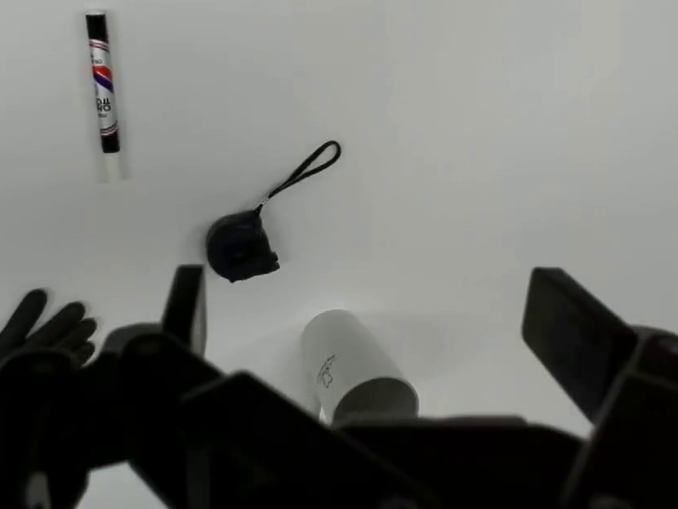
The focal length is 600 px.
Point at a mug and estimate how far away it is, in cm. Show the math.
Pixel: (348, 354)
Endpoints: (310, 387), (389, 357)
Span in the image = √((389 - 310)² + (387 - 357)²) = 85 px
True span ≈ 8.1 cm
Depth = focal length × true span / span in the image = 600 × 8.1 / 85 = 57.2 cm
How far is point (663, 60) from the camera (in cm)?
61.3
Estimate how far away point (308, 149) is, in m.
0.570
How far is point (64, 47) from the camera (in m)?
0.495
